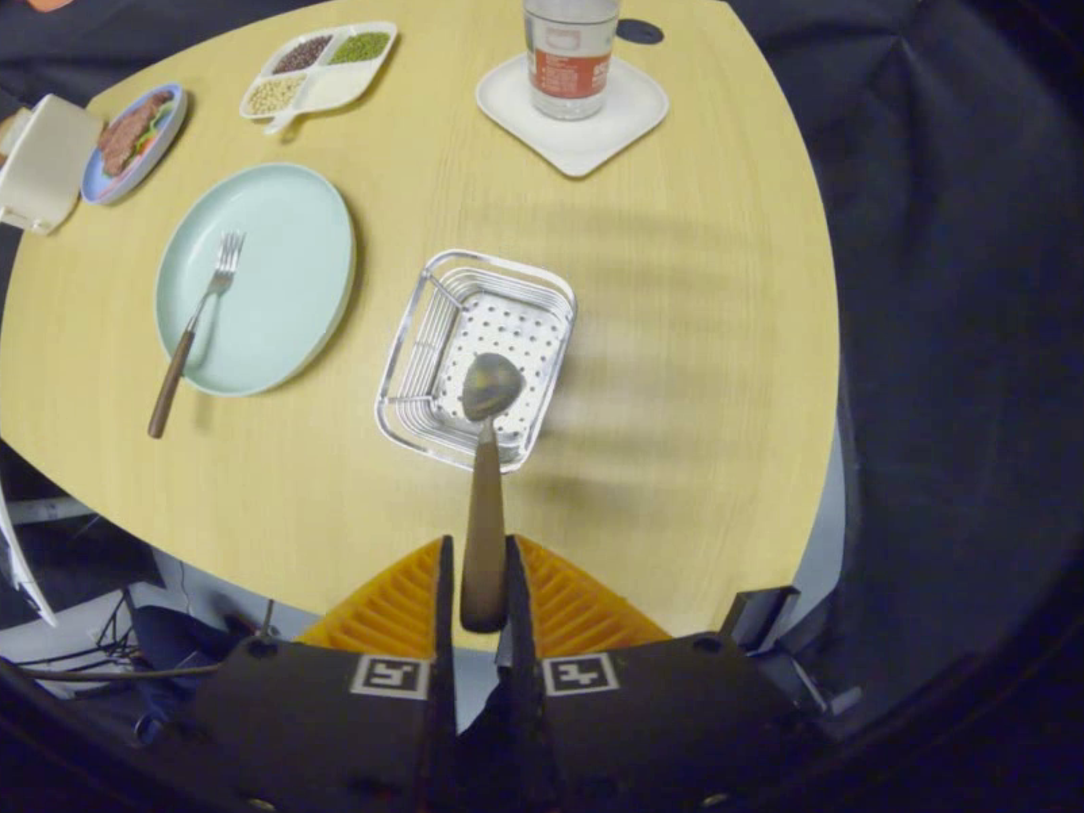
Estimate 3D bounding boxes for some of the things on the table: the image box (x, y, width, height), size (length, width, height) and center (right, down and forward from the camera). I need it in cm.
light green plate: [155, 164, 199, 232], [21.2, 21.1, 1.8], [-23.6, -10.9, 27.1] cm

